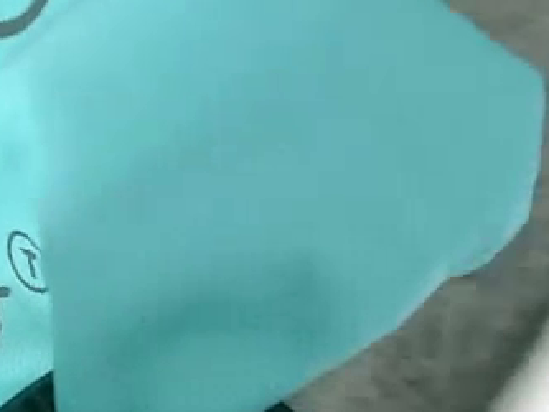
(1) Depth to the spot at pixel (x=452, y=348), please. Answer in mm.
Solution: 190 millimeters
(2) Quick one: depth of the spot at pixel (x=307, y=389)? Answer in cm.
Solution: 18.9 centimeters
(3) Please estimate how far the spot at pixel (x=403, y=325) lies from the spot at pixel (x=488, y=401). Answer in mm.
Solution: 31 millimeters
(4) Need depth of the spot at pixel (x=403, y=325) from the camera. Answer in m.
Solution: 0.188 meters
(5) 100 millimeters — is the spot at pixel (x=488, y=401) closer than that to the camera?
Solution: no
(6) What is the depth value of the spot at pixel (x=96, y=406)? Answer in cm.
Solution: 11.4 centimeters
